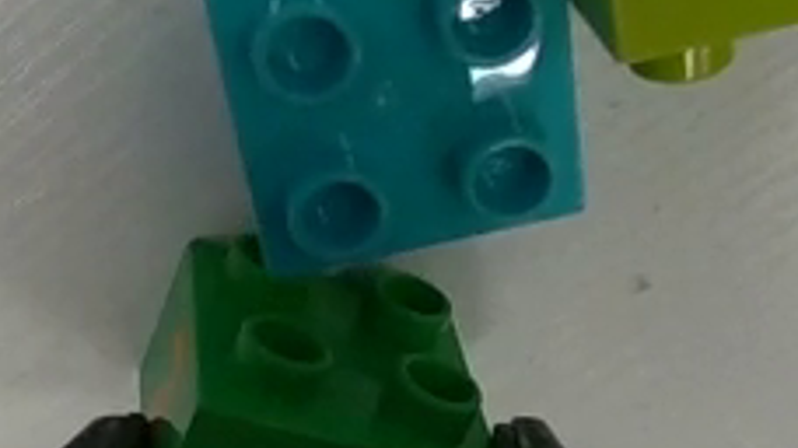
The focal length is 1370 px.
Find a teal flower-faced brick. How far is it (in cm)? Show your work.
Pixel: (390, 29)
Opposite edges: (230, 95), (569, 24)
Apparent span = √((569 − 230)² + (95 − 24)²) = 346 px
True span ≈ 3.0 cm
Distance = focal length × true span / apparent span = 1370 × 3.0 / 346 = 11.9 cm
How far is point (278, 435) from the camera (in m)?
0.13
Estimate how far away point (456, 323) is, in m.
0.16
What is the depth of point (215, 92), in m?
0.14
